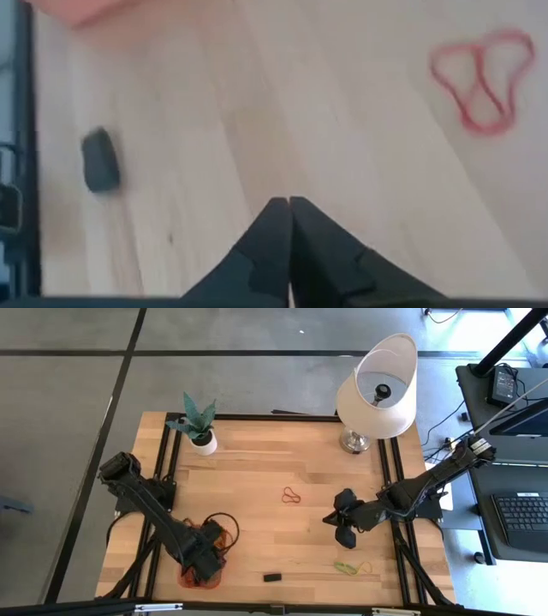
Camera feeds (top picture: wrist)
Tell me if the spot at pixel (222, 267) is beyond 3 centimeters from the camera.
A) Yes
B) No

A

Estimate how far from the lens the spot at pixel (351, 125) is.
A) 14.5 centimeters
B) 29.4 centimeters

B

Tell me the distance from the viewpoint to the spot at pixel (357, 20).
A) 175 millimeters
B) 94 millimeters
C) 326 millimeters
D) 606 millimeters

C

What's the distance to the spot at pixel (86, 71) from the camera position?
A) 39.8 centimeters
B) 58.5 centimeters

A

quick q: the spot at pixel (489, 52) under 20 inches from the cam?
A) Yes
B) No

A

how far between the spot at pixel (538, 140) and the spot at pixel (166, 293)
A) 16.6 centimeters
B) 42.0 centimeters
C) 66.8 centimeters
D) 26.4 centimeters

D

